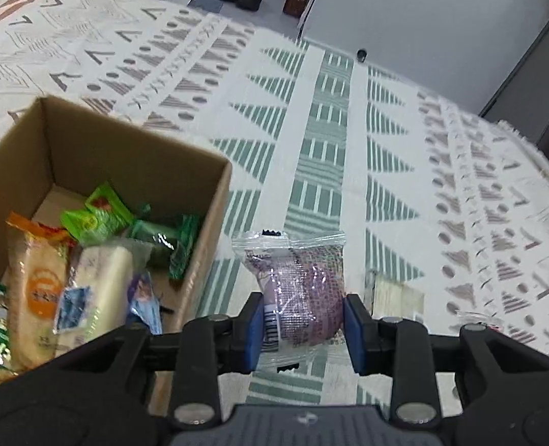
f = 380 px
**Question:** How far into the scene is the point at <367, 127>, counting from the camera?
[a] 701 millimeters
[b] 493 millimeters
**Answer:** b

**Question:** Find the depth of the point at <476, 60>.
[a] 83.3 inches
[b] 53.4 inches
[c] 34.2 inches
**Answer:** b

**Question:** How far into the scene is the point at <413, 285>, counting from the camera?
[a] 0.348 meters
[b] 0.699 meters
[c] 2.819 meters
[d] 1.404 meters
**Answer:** a

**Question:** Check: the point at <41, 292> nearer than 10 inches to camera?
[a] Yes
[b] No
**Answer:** a

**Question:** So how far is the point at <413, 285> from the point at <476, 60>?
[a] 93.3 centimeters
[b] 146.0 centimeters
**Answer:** b

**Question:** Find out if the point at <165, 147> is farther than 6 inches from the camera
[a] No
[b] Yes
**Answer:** b

